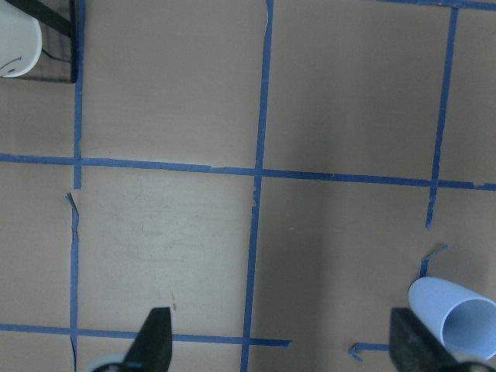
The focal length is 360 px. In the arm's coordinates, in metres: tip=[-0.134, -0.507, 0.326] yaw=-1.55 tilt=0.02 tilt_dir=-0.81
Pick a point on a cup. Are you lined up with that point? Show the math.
Cup: at (459, 315)
Going straight down, the gripper lands at: (255, 208)
Gap right in the picture ≈ 0.263 m
Gap up in the picture ≈ -0.142 m
Picture right, in the arm's axes = (cos(yaw), sin(yaw)) = (cos(-1.55), sin(-1.55)) = (0.021, -1.000)
Picture up, in the arm's axes = (-sin(yaw), cos(yaw)) = (1.000, 0.021)
Move = gap right * picture right + gap up * picture up = 0.263 * (0.021, -1.000) + (-0.142) * (1.000, 0.021) = (-0.136, -0.266) m
Target = tip + move = (-0.134, -0.507) + (-0.136, -0.266) = (-0.270, -0.773) m
Length of the move = sqrt((-0.136)^2 + (-0.266)^2) = 0.299 m
Lined up (within 0.02 m)? 0.299 >= 0.02, so no
